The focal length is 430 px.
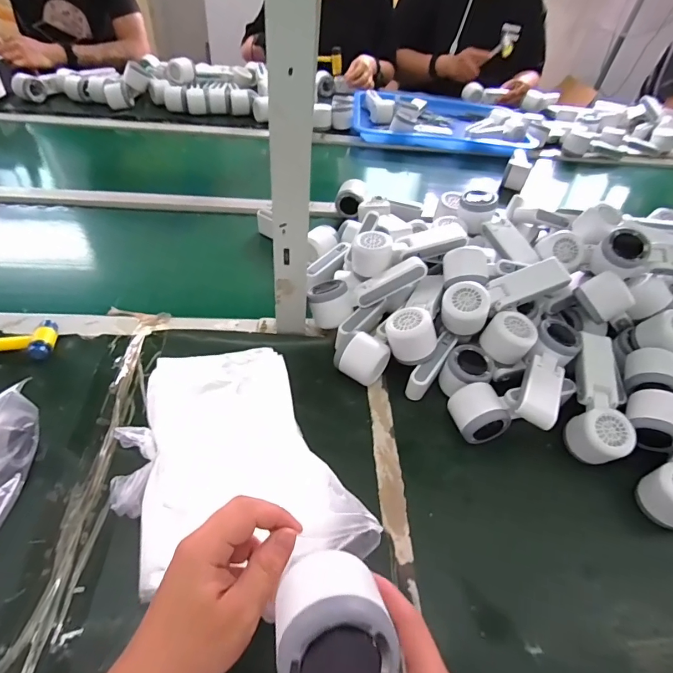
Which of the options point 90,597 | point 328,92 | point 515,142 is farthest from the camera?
point 328,92

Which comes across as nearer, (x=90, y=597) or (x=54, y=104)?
(x=90, y=597)

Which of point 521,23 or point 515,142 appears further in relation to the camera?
point 521,23

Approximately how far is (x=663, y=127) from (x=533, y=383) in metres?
1.202

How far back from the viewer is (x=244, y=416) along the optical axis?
0.459 meters

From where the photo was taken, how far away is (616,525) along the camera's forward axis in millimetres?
488

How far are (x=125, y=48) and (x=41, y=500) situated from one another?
137.9 cm

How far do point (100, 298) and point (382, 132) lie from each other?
1.629 meters

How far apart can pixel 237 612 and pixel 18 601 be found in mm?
260

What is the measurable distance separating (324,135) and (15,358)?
864 mm

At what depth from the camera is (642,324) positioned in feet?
1.874

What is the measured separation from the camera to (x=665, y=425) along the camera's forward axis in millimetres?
480

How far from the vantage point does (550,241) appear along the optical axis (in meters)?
0.619

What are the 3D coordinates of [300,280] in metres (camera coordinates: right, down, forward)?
(-0.044, -0.069, 0.533)

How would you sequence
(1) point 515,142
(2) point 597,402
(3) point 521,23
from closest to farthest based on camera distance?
(2) point 597,402 < (1) point 515,142 < (3) point 521,23

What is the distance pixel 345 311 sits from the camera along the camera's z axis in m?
0.593

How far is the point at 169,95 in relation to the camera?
1092 millimetres

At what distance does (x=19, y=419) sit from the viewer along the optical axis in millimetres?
438

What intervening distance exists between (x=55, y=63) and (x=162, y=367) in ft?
4.017

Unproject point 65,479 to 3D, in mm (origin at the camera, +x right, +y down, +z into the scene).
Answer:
(-285, 151, 450)

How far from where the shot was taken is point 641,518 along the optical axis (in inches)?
19.13

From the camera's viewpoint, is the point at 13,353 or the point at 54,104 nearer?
the point at 13,353

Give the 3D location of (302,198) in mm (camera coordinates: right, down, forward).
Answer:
(-36, -147, 458)
